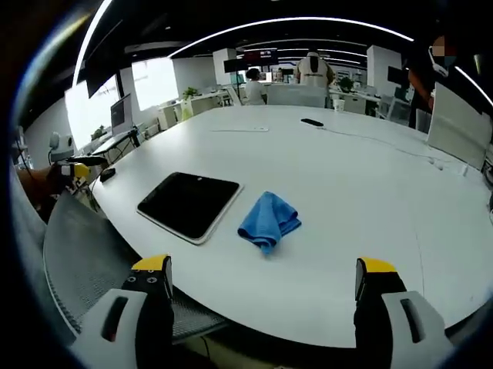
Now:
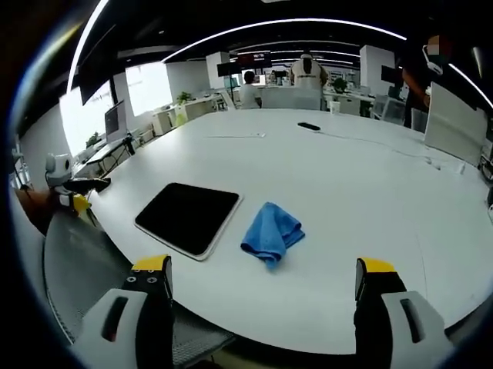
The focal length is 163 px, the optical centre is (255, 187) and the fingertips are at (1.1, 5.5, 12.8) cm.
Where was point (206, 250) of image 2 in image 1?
[204, 234]
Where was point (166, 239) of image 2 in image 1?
[166, 224]
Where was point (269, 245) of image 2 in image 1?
[265, 231]
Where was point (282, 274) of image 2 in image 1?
[277, 261]
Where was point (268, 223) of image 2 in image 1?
[265, 211]
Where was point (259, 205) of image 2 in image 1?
[258, 194]
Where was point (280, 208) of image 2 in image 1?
[278, 197]
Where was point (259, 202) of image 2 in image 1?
[258, 191]
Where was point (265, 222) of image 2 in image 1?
[262, 210]
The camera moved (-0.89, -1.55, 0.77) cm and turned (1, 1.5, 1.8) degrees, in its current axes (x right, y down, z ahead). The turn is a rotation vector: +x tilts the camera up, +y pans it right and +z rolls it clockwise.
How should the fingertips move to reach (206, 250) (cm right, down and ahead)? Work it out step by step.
Same point in image 1: (204, 234)
Lens distortion: too large to triangulate
Depth by eye ≈ 23.5 cm
Right of the camera ≈ -7.6 cm
Down from the camera ≈ 10.0 cm
Offset = (right, down, depth) - fingertips = (-7.6, 10.0, 23.5) - (1.1, 5.5, 12.8) = (-8.7, 4.5, 10.7) cm
Would closing now pinch that exact spot? no
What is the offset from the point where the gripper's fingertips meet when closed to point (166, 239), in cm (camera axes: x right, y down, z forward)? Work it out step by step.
Same point in image 1: (166, 224)
Lens distortion: too large to triangulate
Depth by eye ≈ 25.7 cm
Right of the camera ≈ -16.5 cm
Down from the camera ≈ 9.7 cm
Offset = (right, down, depth) - fingertips = (-16.5, 9.7, 25.7) - (1.1, 5.5, 12.8) = (-17.6, 4.2, 12.9) cm
Would closing now pinch that exact spot? no
